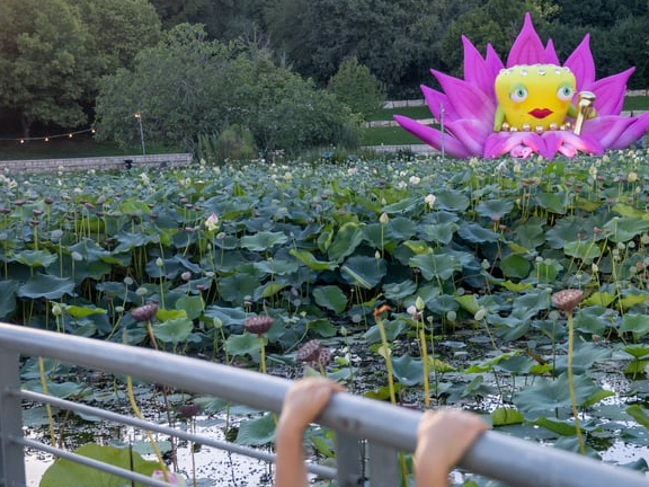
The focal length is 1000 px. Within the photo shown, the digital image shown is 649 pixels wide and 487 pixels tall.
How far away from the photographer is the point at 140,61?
20.0 metres

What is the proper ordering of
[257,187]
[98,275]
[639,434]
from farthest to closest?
1. [257,187]
2. [98,275]
3. [639,434]

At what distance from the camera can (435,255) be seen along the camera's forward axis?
4878mm

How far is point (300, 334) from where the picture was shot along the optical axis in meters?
4.52

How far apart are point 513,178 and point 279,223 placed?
190 centimetres

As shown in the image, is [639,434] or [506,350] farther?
[506,350]

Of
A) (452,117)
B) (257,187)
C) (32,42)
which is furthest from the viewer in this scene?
(32,42)

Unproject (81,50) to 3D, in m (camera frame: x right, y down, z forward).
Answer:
(-6.18, -4.97, 27.06)

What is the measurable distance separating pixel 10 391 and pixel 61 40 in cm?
2690

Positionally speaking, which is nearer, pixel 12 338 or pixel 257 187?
pixel 12 338

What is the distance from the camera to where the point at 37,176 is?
11038 mm

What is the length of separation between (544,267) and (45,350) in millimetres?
3869

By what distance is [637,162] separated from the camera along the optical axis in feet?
26.1

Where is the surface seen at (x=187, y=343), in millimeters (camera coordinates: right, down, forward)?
(-602, 447, 4572)

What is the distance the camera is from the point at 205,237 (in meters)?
5.48

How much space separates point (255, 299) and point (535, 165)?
3934 millimetres

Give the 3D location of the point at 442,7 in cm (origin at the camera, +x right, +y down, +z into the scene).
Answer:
(391, -781, 3316)

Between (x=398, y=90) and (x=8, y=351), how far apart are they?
32.8m

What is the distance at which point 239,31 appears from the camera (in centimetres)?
3478

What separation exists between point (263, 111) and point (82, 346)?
15.8 metres

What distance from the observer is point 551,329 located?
4.12 m

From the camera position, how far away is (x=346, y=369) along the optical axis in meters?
3.89

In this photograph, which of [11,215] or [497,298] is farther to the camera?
[11,215]
